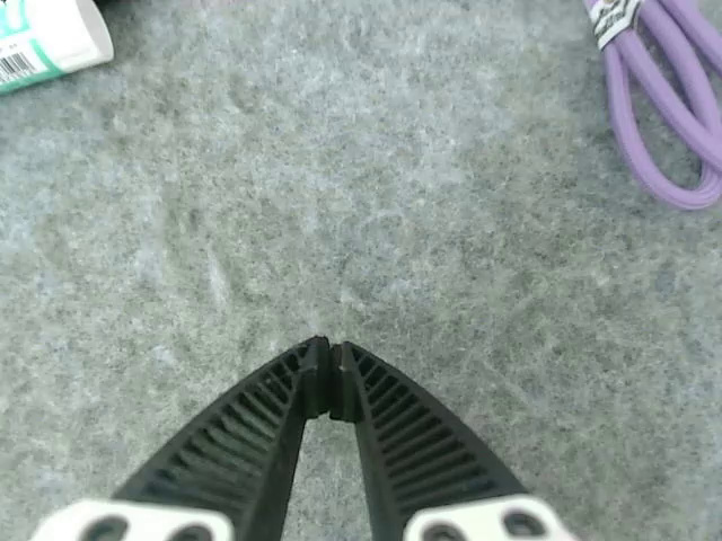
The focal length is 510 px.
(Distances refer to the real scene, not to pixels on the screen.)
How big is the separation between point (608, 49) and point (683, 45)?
2.0 cm

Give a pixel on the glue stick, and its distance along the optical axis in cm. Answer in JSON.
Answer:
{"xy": [51, 46], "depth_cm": 13.3}

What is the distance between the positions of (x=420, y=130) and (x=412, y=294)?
4.7 cm

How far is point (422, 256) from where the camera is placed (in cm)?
13.9

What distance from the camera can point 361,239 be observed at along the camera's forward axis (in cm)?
14.0

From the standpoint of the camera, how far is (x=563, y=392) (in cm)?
13.5

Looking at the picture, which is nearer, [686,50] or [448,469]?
[448,469]

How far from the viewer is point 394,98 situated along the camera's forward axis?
0.145 m

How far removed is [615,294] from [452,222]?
48mm

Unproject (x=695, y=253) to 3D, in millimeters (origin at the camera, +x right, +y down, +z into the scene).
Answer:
(89, -5, 140)

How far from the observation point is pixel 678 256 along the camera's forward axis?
0.140m

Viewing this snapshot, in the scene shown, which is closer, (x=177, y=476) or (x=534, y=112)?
(x=177, y=476)

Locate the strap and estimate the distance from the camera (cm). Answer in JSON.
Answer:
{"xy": [666, 102], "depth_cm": 13.3}

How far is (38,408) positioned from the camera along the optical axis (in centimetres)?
13.4

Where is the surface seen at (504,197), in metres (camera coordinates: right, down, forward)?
(0.037, -0.021, 0.142)

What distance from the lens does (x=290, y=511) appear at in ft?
0.428

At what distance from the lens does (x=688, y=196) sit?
5.22 inches

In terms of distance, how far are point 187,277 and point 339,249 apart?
0.137 ft
